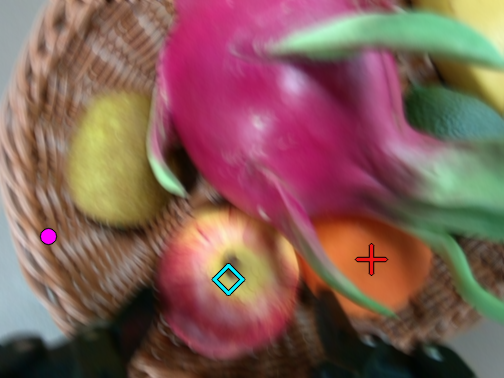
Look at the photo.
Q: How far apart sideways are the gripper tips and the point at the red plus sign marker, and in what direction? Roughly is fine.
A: Right: 6 cm.
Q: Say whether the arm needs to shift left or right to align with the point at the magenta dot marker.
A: Left.
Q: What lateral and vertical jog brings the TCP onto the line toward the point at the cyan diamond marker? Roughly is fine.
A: Left: 0 cm and up: 3 cm.
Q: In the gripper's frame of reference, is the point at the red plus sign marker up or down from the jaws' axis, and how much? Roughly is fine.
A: Up: 3 cm.
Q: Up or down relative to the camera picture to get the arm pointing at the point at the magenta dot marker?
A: Up.
